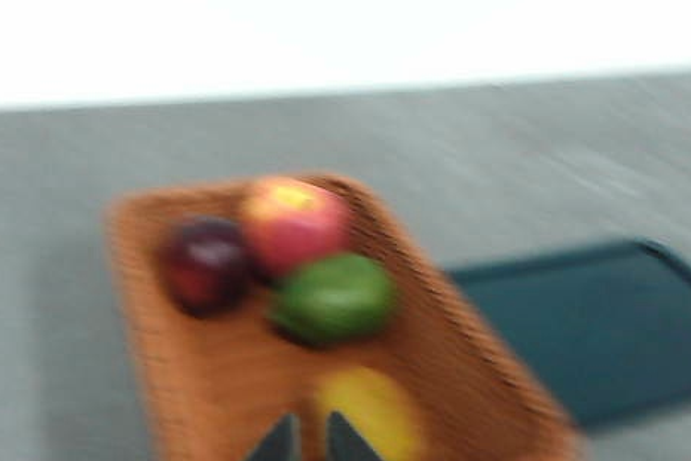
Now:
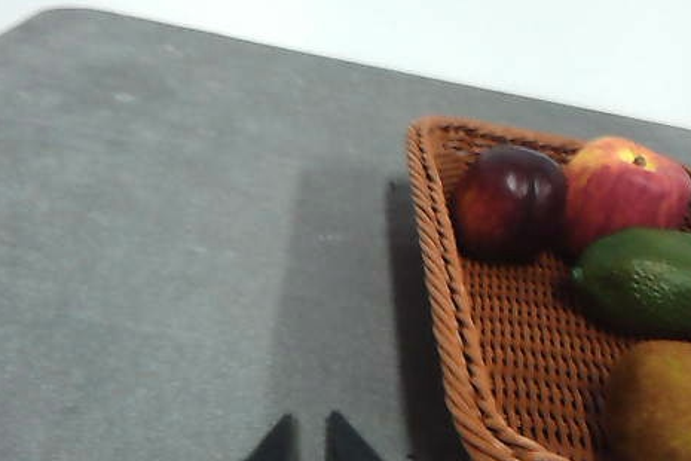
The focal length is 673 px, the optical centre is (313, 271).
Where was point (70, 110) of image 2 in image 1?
out of view
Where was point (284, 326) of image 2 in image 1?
[49, 450]
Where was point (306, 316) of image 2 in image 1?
[67, 430]
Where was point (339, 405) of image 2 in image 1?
out of view
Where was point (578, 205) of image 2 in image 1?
[266, 250]
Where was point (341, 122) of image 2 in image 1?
[56, 191]
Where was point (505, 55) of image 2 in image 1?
[195, 67]
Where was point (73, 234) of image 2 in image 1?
out of view
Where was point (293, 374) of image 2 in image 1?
out of view
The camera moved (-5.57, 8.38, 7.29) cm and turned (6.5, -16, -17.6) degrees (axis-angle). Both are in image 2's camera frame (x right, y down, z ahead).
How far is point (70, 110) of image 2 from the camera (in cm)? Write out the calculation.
Match in image 1: out of view, so can't triangulate
Depth ≈ 47.9 cm
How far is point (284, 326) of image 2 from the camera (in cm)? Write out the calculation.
Match in image 1: (49, 450)
Lens distortion: small
Without the rotation = (49, 450) rotated by (-6.5, 16, 17.6) degrees = (192, 459)
Shift in y = 459 - 326 = 133 px
Pixels from centre = 459 - 271 = 188 px
Depth = (focal length * move down - pixels from centre * move ahead) / shift = (673 * 8.38 - 188 * 7.29) / 133 = (5639.74 - 1370.52) / 133 = 4269.22 / 133 = 32.1 cm
